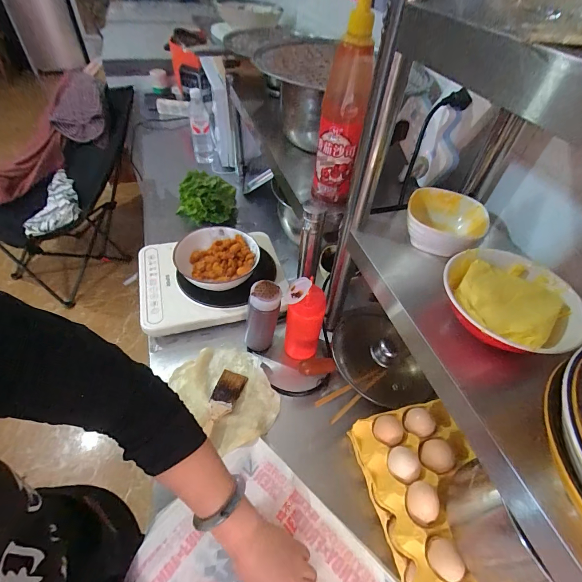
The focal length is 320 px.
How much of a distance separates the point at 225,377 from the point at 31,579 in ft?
1.152

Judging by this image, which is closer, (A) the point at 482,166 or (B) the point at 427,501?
(B) the point at 427,501

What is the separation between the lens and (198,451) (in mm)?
352

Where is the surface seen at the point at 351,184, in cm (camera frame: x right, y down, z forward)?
(9.2, -16.2, 48.9)

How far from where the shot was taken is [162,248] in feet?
2.486

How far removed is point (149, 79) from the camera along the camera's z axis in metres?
1.398

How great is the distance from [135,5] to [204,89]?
129.2 cm

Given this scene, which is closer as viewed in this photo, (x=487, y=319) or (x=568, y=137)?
(x=487, y=319)

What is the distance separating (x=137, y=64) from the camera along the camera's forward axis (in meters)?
1.433

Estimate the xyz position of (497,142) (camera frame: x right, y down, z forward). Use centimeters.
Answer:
(30.1, -21.7, 47.1)

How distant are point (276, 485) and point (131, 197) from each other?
1.897 metres

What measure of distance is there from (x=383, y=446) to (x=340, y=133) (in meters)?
0.443

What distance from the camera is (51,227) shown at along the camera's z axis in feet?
4.477

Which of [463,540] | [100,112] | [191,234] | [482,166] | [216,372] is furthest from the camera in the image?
[100,112]

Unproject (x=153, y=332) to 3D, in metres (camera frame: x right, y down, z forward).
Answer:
(-0.264, 0.080, 0.620)

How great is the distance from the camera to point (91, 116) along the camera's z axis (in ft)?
4.787

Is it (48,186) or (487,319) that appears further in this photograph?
(48,186)

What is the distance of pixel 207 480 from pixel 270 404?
21.8 cm

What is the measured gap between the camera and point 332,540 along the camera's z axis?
43.9 centimetres

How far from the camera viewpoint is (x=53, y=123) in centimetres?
138.5

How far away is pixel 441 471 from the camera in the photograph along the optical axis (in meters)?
0.445

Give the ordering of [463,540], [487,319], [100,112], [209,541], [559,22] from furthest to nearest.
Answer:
[100,112] > [209,541] > [463,540] > [487,319] > [559,22]

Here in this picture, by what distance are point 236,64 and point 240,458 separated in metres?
0.932
